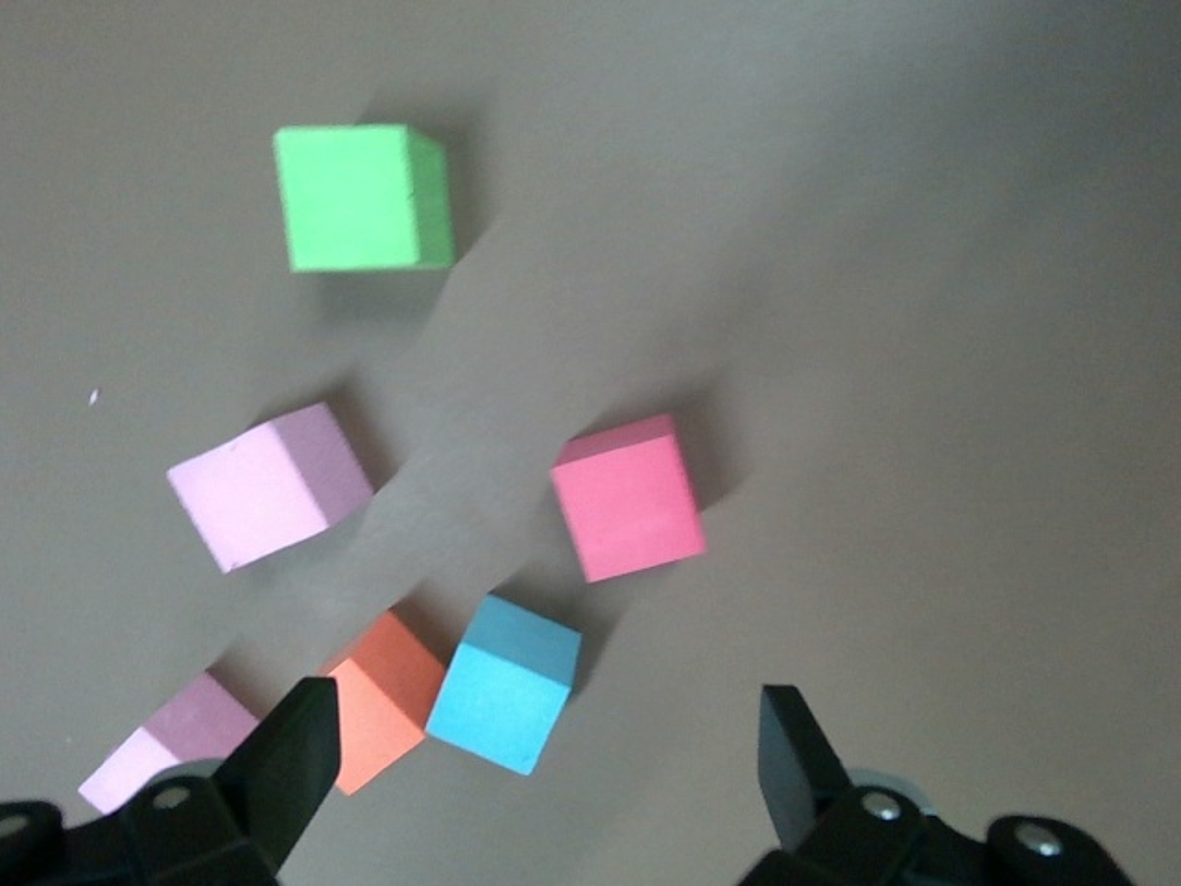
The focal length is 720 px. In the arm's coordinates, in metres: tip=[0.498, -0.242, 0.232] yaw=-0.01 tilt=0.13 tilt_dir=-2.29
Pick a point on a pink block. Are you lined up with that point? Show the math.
Pink block: pixel (620, 478)
Where the gripper would land: (607, 510)
Gap right in the image ≈ 0.007 m
Gap up in the image ≈ 0.015 m
Image right, in the arm's axes = (cos(yaw), sin(yaw)) = (cos(-0.01), sin(-0.01)) = (1.000, -0.010)
Image up, in the arm's axes = (-sin(yaw), cos(yaw)) = (0.010, 1.000)
Move = gap right * image right + gap up * image up = 0.007 * (1.000, -0.010) + 0.015 * (0.010, 1.000) = (0.007, 0.015) m
Target = tip + move = (0.498, -0.242) + (0.007, 0.015) = (0.505, -0.227) m
Distance to move = sqrt(0.007^2 + 0.015^2) = 0.017 m
Lined up (within 0.02 m)? 0.017 < 0.02, so yes
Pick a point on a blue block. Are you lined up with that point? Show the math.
Blue block: pixel (510, 674)
Where the gripper would land: (607, 510)
Gap right in the image ≈ -0.051 m
Gap up in the image ≈ -0.088 m
Image right, in the arm's axes = (cos(yaw), sin(yaw)) = (cos(-0.01), sin(-0.01)) = (1.000, -0.010)
Image up, in the arm's axes = (-sin(yaw), cos(yaw)) = (0.010, 1.000)
Move = gap right * image right + gap up * image up = -0.051 * (1.000, -0.010) + (-0.088) * (0.010, 1.000) = (-0.052, -0.087) m
Target = tip + move = (0.498, -0.242) + (-0.052, -0.087) = (0.446, -0.329) m
Distance to move = sqrt((-0.052)^2 + (-0.087)^2) = 0.101 m
Lined up (within 0.02 m)? 0.101 >= 0.02, so no
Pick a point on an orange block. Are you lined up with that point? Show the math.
Orange block: pixel (388, 674)
Where the gripper would land: (607, 510)
Gap right in the image ≈ -0.124 m
Gap up in the image ≈ -0.100 m
Image right, in the arm's axes = (cos(yaw), sin(yaw)) = (cos(-0.01), sin(-0.01)) = (1.000, -0.010)
Image up, in the arm's axes = (-sin(yaw), cos(yaw)) = (0.010, 1.000)
Move = gap right * image right + gap up * image up = -0.124 * (1.000, -0.010) + (-0.100) * (0.010, 1.000) = (-0.125, -0.099) m
Target = tip + move = (0.498, -0.242) + (-0.125, -0.099) = (0.373, -0.341) m
Distance to move = sqrt((-0.125)^2 + (-0.099)^2) = 0.159 m
Lined up (within 0.02 m)? 0.159 >= 0.02, so no
